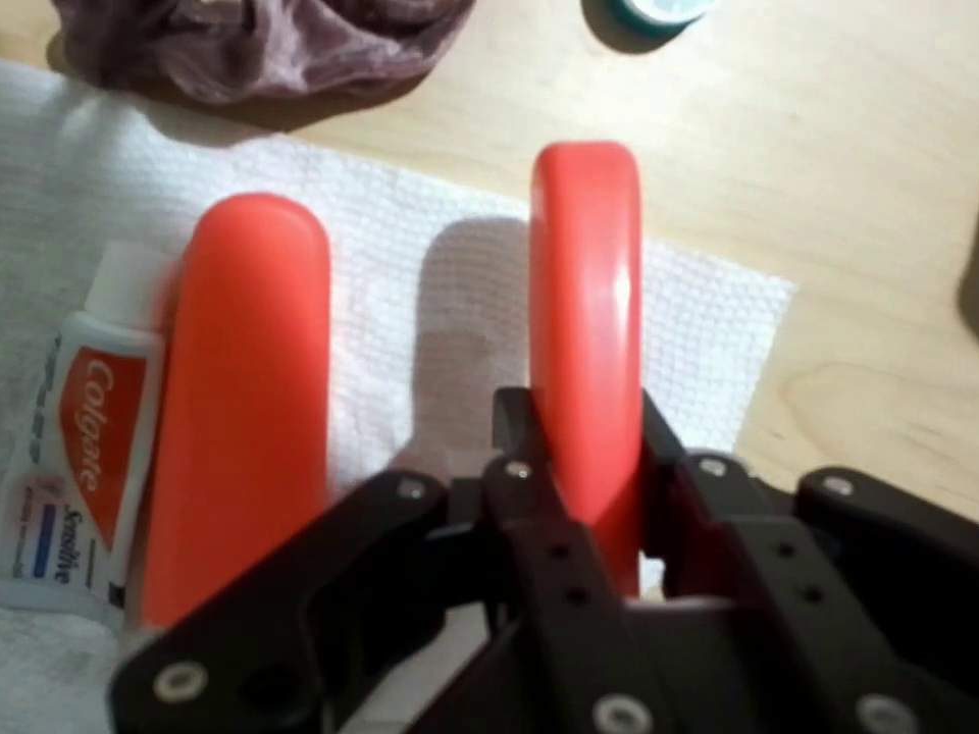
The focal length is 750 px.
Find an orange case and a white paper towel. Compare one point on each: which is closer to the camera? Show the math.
Orange case: at (584, 256), depth: about 14.1 cm
White paper towel: at (712, 326), depth: about 21.7 cm
Depths: 14.1 < 21.7
Closer to the camera: orange case
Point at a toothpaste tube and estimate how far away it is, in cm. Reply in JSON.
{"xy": [92, 448], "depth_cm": 18.1}
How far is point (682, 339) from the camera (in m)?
0.217
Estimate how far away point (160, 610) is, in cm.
17.9
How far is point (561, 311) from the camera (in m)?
0.141
